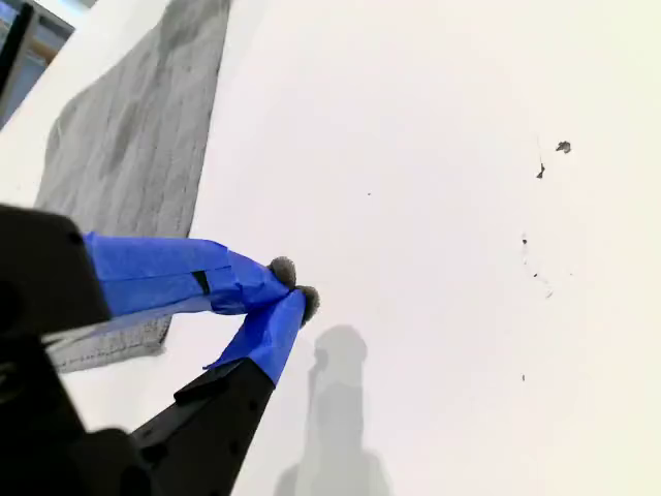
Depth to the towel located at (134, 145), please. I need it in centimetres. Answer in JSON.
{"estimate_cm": 36.1}
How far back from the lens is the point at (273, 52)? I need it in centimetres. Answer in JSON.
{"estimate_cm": 26.7}
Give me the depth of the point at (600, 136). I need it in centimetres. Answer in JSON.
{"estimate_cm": 12.7}
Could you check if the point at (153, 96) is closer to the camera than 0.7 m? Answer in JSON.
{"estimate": true}
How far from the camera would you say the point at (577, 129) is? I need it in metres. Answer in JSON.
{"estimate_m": 0.132}
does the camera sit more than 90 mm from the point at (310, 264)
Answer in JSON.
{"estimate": true}
